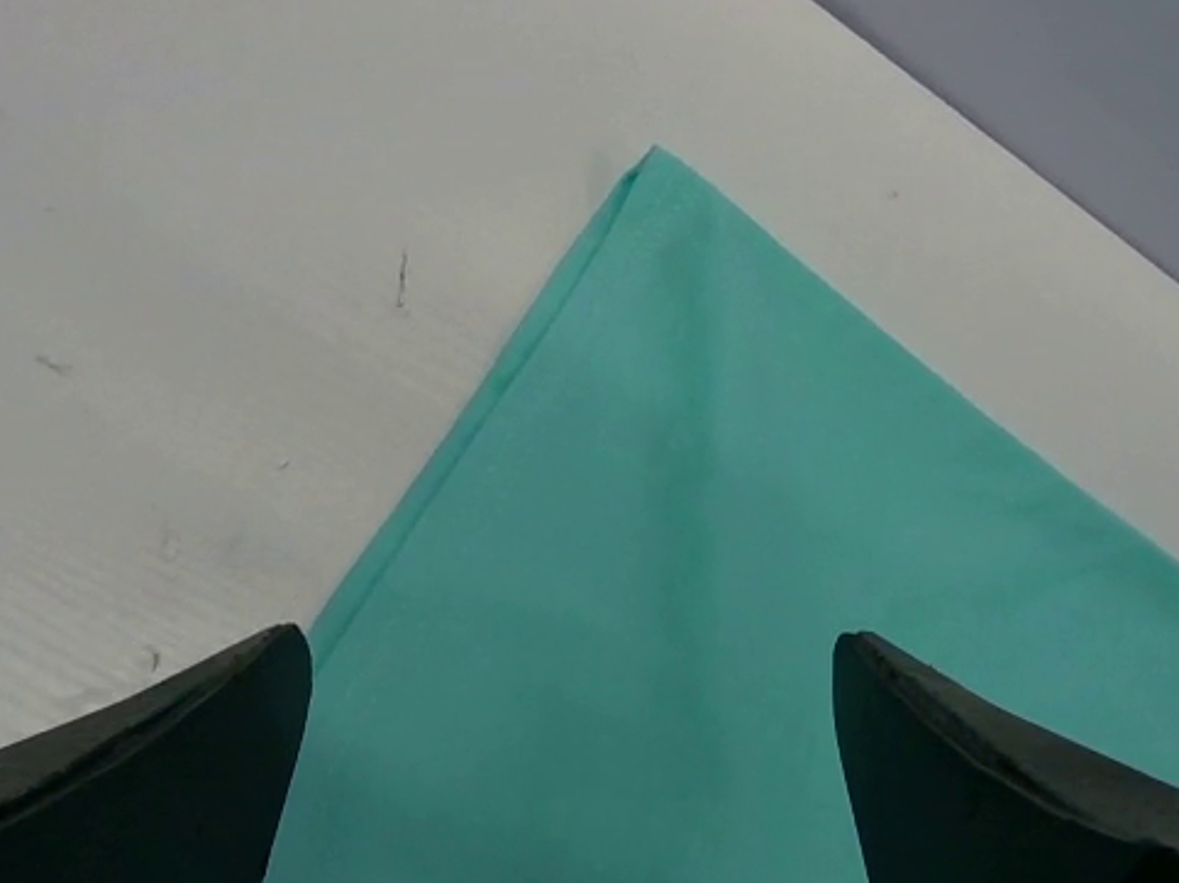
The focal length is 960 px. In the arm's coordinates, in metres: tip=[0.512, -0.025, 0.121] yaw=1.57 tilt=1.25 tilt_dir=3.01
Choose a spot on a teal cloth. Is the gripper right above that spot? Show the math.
Teal cloth: at (569, 879)
Spot straight below the gripper: (444, 726)
Gap right in the image ~ 0.033 m
Gap up in the image ~ -0.034 m
Image right, in the arm's axes = (cos(yaw), sin(yaw)) = (cos(1.57), sin(1.57)) = (0.001, 1.000)
Image up, in the arm's axes = (-sin(yaw), cos(yaw)) = (-1.000, 0.001)
Move = gap right * image right + gap up * image up = 0.033 * (0.001, 1.000) + (-0.034) * (-1.000, 0.001) = (0.034, 0.033) m
Goal = tip + move = (0.512, -0.025) + (0.034, 0.033) = (0.546, 0.008) m
Length of the move = sqrt(0.034**2 + 0.033**2) = 0.047 m
Lined up (within 0.02 m)? 0.047 >= 0.02, so no
